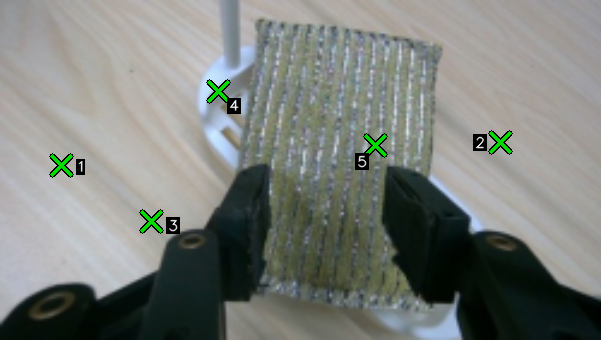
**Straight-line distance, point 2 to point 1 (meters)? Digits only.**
0.25

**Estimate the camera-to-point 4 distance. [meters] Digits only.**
0.15

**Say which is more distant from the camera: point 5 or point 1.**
point 1

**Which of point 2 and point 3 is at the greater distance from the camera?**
point 2

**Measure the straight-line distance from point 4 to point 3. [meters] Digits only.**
0.07

